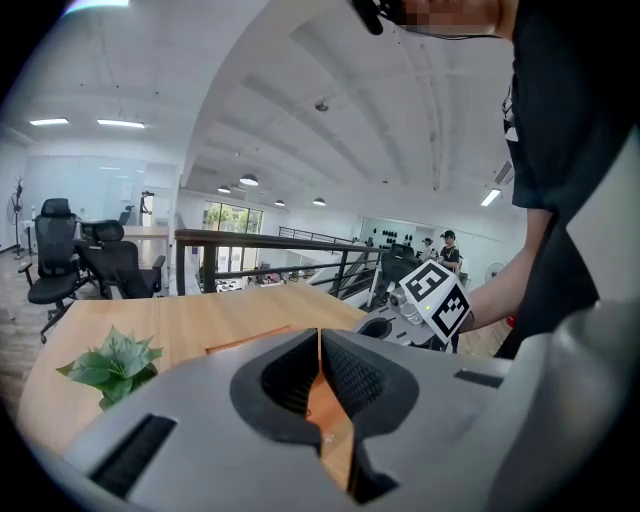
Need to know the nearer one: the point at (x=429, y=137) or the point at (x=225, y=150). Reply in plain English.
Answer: Looking at the point at (x=429, y=137) and the point at (x=225, y=150), the camera sits closer to the point at (x=429, y=137).
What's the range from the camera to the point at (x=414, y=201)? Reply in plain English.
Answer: The point at (x=414, y=201) is at a depth of 4.70 m.
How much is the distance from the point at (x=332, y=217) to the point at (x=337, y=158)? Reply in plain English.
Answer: The vector from the point at (x=332, y=217) to the point at (x=337, y=158) has a length of 2.49 m.
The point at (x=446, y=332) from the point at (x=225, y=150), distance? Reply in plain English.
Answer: Measured in 3D, the distance from the point at (x=446, y=332) to the point at (x=225, y=150) is 6.03 m.
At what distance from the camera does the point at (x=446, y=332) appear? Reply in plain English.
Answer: The photo places the point at (x=446, y=332) at a depth of 0.14 m.
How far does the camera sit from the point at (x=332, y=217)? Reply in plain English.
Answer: In this image, the depth of the point at (x=332, y=217) is roughly 6.27 m.
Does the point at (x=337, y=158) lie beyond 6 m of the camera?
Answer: no
